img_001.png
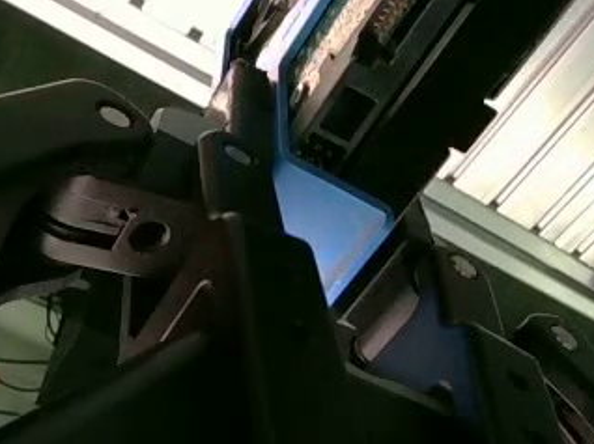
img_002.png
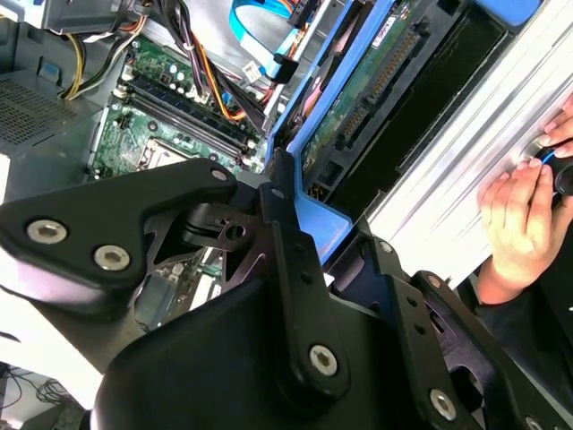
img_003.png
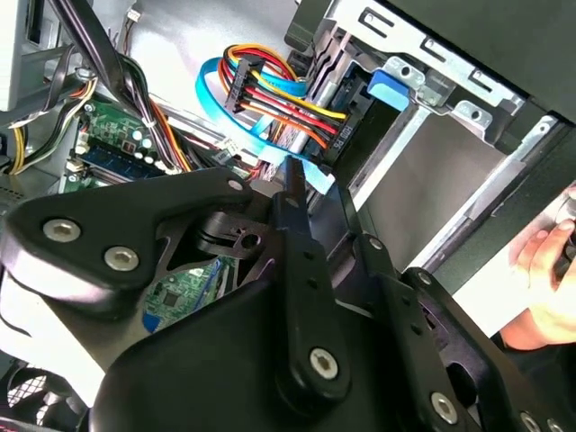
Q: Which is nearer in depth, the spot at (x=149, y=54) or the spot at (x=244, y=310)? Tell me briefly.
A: I'd say the spot at (x=244, y=310).
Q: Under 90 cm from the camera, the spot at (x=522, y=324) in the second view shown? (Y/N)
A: Y
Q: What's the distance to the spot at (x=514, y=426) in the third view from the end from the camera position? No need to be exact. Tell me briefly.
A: Close to 9 cm.
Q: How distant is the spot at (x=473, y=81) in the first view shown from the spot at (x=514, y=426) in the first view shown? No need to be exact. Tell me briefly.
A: Estimated: 6 cm.
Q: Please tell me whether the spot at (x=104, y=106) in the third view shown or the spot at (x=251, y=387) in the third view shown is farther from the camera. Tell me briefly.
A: I'd go with the spot at (x=104, y=106) in the third view shown.
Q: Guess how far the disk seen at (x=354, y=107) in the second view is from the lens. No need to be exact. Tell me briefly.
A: It's roughly 12 cm from the lens.
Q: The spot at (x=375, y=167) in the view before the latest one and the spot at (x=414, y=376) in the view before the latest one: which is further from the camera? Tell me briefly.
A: I'd go with the spot at (x=375, y=167) in the view before the latest one.
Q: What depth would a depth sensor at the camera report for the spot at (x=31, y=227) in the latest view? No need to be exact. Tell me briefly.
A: Approximately 6 cm.
